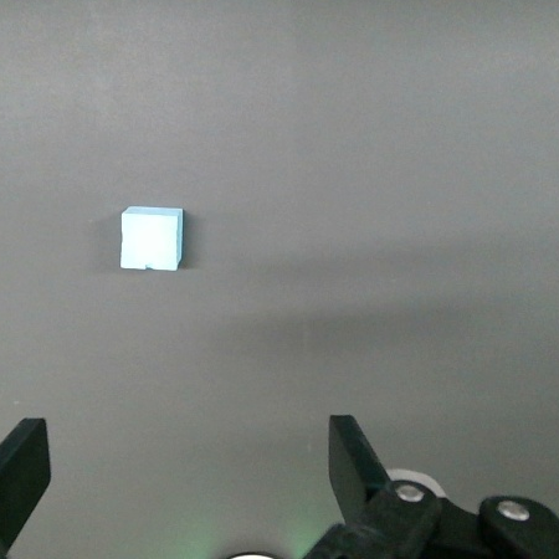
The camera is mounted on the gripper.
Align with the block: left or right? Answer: Left
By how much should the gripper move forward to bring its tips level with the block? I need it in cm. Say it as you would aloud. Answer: Thirty-six centimetres
